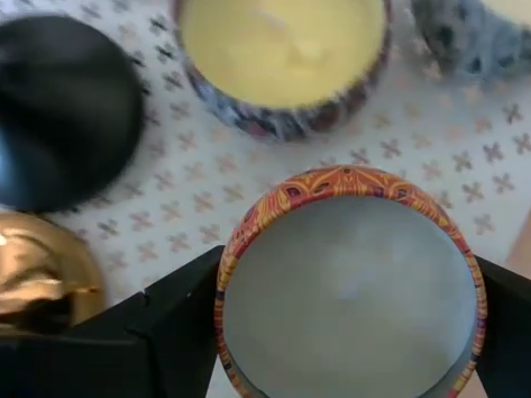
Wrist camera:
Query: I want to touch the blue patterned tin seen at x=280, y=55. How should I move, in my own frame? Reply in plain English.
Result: Reaching the blue patterned tin seen at x=280, y=55 means the fingers travel 0.7 inches left, 2.3 inches up and 0.6 inches forward.
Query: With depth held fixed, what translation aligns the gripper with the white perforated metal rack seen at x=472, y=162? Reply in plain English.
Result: You point straight at the white perforated metal rack seen at x=472, y=162 after moving 1.8 inches right and 1.0 inches up.
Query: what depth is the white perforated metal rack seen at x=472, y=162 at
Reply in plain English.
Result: By my estimate, the white perforated metal rack seen at x=472, y=162 is 4.9 inches from the camera.
